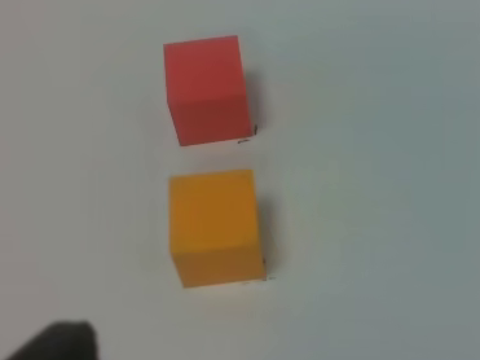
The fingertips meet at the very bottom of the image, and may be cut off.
[INFO] L/R of the red cube near [203, 70] w.r.t. gripper: left
[INFO] L/R of the orange cube near [215, 225] w.r.t. gripper: left
[INFO] the red cube near [203, 70] ahead of fingertips along the tool axis: 29.0 cm
